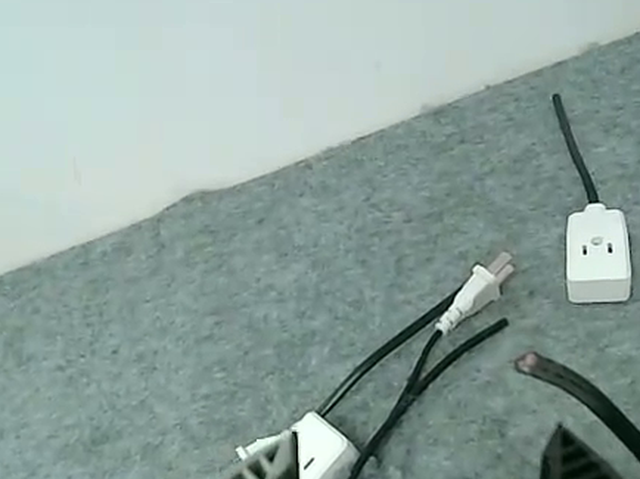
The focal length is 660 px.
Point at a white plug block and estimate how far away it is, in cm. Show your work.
Location: (599, 274)
Edge pixels: (567, 253), (630, 253)
Size in the image = 630 - 567 = 63 px
True size: about 3.0 cm
Distance from the camera = focal length * true size / size in the image = 660 * 3.0 / 63 = 31.4 cm
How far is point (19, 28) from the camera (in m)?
0.394
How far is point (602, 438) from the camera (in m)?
0.292
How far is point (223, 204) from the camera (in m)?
0.483
